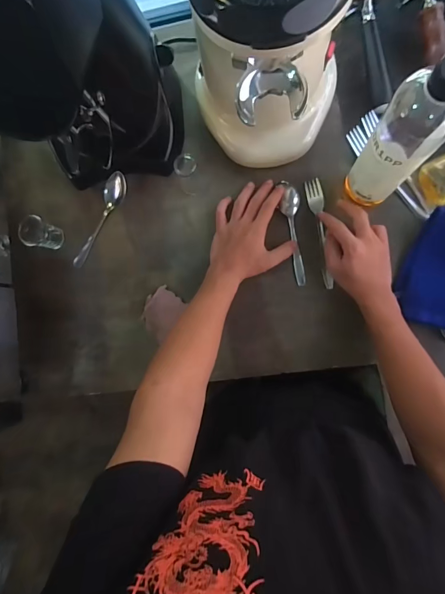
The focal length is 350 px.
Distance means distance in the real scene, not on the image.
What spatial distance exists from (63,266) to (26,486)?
1378 millimetres

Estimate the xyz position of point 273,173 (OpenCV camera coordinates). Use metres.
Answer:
(0.082, -0.198, 0.565)

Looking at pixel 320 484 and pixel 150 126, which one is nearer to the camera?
pixel 320 484

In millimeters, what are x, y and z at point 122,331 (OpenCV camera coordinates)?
(-168, 58, 592)

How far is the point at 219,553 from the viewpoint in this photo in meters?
0.222

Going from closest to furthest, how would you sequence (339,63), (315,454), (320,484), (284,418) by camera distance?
(320,484) < (315,454) < (284,418) < (339,63)

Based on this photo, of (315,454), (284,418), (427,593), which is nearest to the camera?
(427,593)

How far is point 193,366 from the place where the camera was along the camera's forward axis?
1.246ft

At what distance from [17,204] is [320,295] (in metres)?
0.532

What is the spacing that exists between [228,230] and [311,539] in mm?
413

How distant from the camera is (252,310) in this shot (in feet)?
1.843

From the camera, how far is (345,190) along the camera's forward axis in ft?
1.715

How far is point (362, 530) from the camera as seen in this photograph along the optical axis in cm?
23.5

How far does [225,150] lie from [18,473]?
1.628 metres

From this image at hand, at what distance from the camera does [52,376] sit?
59.8cm

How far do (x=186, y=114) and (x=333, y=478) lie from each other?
1.809 feet

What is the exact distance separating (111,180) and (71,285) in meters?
0.189

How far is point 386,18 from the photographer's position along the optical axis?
1.836 feet

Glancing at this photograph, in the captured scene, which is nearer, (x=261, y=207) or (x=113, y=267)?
(x=261, y=207)

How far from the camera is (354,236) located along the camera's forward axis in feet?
1.581

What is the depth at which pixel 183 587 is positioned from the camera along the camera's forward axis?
20.8 centimetres

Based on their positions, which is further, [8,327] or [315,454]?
[8,327]

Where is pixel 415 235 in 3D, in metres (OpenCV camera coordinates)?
(0.290, -0.093, 0.528)
